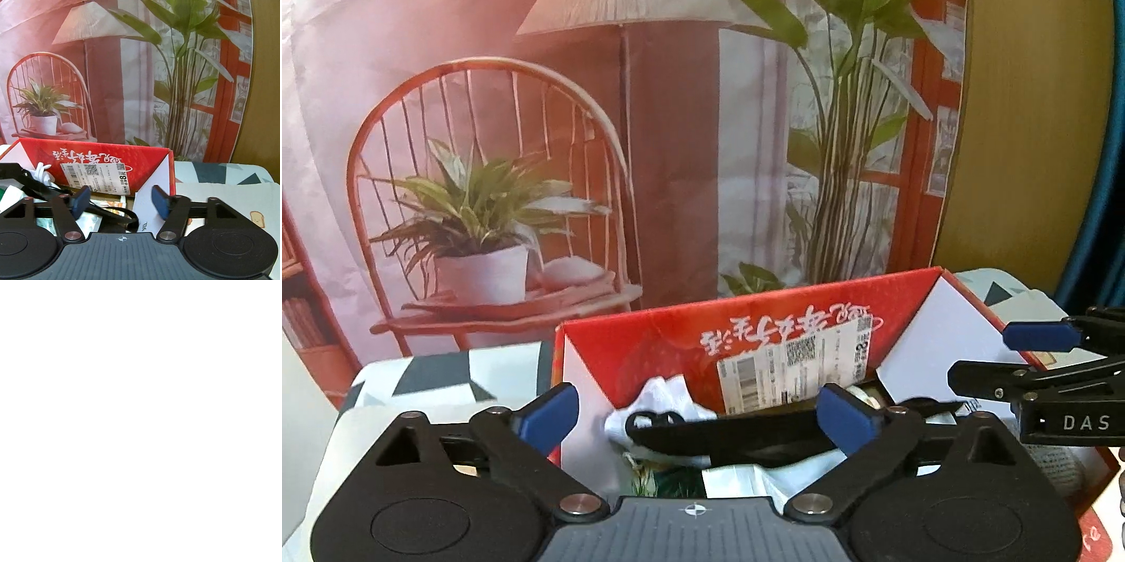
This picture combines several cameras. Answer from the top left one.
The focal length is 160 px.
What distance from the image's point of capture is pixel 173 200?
0.097 m

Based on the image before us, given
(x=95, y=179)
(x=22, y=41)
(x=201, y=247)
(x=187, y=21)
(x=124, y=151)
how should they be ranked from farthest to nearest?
(x=22, y=41)
(x=187, y=21)
(x=95, y=179)
(x=124, y=151)
(x=201, y=247)

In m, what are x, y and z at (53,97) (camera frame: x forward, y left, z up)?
(0.512, 0.308, 0.159)

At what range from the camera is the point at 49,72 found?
1.516 ft

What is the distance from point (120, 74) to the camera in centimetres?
45.5

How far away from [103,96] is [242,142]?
504 millimetres

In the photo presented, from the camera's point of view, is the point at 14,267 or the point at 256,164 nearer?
the point at 14,267

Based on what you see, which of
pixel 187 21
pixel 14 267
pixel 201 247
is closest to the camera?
pixel 14 267

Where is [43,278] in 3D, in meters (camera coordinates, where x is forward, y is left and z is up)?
(0.027, 0.027, -0.040)

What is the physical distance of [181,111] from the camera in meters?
0.488

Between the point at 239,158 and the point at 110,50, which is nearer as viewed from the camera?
the point at 110,50

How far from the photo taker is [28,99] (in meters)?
0.523

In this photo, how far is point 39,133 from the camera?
60.7cm

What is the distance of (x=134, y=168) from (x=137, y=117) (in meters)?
0.280

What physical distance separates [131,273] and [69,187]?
0.331m

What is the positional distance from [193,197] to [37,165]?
353 millimetres

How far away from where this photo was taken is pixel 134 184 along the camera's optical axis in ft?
0.947

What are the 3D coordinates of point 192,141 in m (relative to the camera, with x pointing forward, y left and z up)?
(0.529, -0.179, -0.005)

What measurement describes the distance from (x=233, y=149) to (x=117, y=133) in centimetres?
42.7

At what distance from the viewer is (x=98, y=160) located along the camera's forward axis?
0.272 meters

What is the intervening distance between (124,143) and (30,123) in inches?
16.80

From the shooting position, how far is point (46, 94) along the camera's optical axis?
0.509 m

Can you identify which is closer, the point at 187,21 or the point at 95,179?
the point at 95,179
